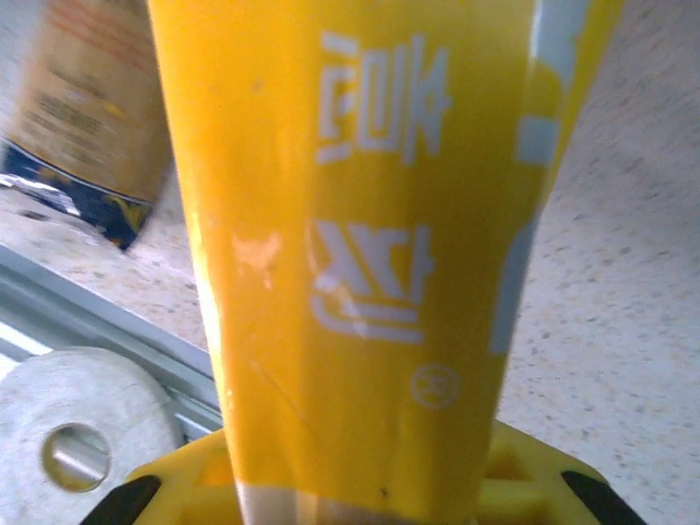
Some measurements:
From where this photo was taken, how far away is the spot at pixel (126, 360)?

roughly 9.5 in

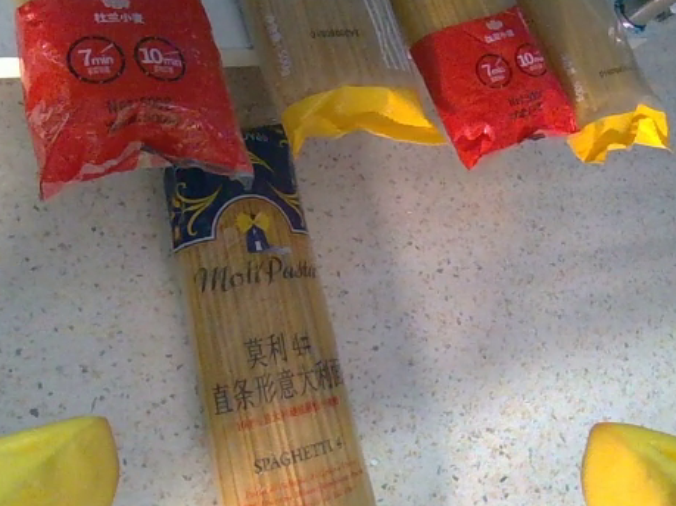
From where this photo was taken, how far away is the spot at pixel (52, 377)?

roughly 10.5 in

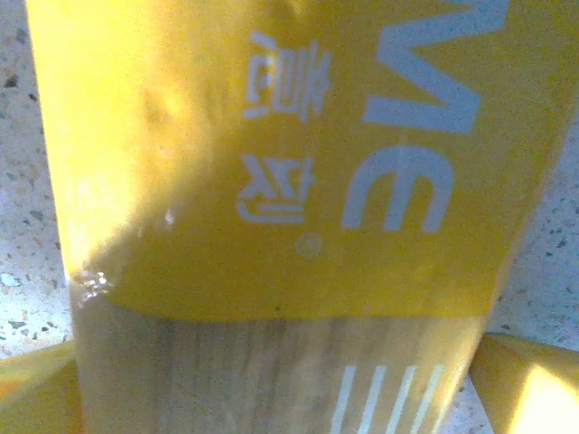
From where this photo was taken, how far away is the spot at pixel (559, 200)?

roughly 3.0 in

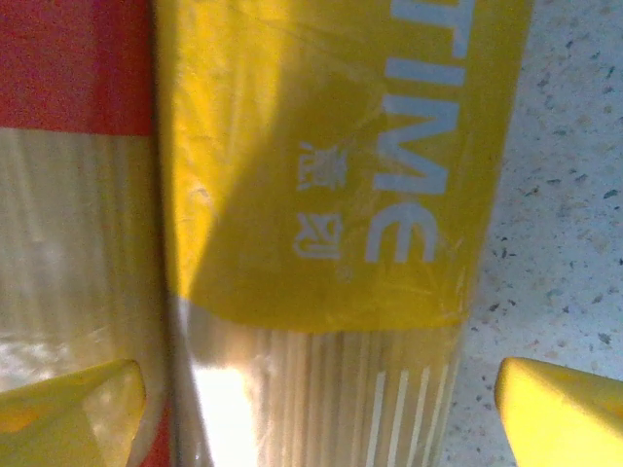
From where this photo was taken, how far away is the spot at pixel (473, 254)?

roughly 3.1 in

